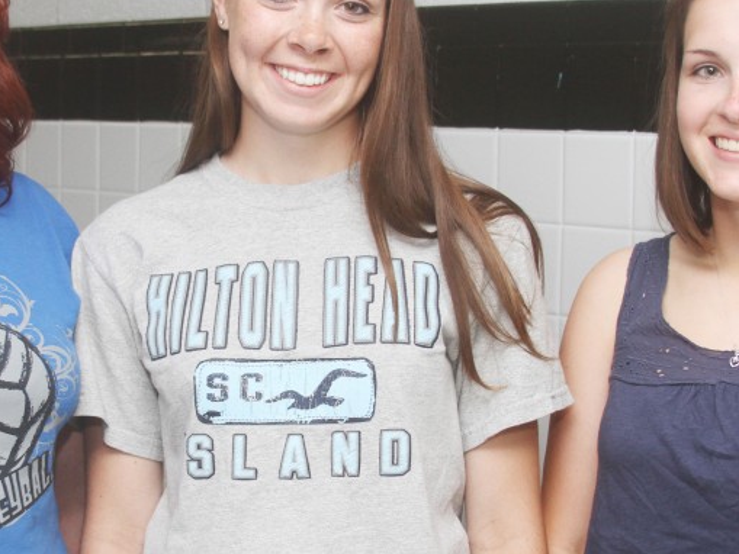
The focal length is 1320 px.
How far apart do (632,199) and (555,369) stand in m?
0.61

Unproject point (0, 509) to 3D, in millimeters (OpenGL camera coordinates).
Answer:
(-426, -269, -1503)

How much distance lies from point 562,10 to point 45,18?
1384mm

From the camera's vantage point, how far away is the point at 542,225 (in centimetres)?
217

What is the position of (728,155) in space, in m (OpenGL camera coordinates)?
(0.39, 0.13, -1.48)

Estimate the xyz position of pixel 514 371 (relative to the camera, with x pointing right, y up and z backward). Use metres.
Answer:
(0.16, -0.11, -1.50)

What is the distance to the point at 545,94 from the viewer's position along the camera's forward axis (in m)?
2.15

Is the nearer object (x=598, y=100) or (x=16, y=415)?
(x=16, y=415)

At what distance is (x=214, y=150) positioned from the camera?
1.66m

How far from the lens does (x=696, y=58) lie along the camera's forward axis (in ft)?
4.94

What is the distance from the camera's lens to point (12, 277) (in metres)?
1.57

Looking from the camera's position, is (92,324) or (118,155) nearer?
(92,324)

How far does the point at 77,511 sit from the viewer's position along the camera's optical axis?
1804 mm

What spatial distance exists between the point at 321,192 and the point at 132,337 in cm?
28

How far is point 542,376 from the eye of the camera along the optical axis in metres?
1.51

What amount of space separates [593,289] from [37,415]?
2.25 ft

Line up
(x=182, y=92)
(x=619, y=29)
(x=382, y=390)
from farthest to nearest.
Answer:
1. (x=182, y=92)
2. (x=619, y=29)
3. (x=382, y=390)

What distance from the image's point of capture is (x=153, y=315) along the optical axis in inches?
59.5

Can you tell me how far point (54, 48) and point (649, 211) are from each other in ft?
5.04

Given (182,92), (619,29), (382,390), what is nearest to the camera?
(382,390)

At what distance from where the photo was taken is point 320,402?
1438 millimetres

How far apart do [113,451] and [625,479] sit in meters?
0.60

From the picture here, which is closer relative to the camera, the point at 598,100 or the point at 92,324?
the point at 92,324
